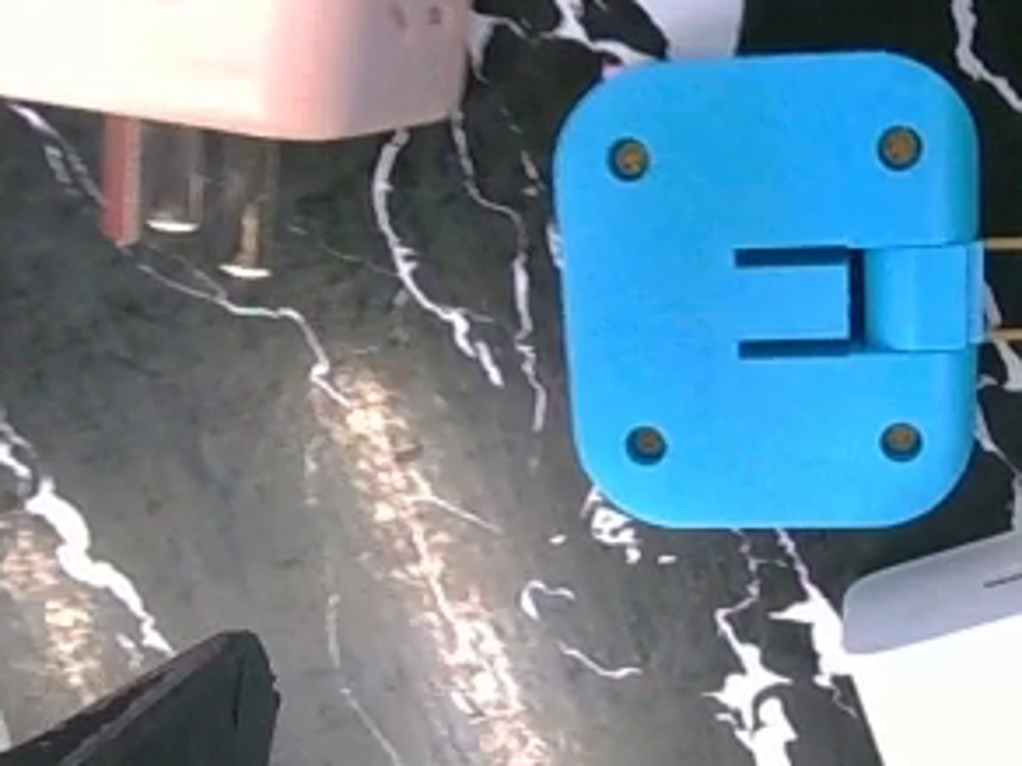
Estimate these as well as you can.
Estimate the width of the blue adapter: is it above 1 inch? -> Yes.
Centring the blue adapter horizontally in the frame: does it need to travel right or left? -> Left.
